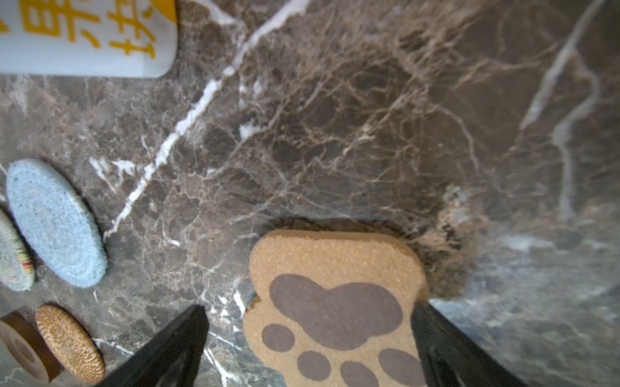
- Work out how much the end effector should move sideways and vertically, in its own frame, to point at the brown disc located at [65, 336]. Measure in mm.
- left: 277 millimeters, down: 161 millimeters
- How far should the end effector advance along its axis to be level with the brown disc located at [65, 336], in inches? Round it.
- around 4 inches
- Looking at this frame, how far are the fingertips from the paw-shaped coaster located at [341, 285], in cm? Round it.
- around 2 centimeters
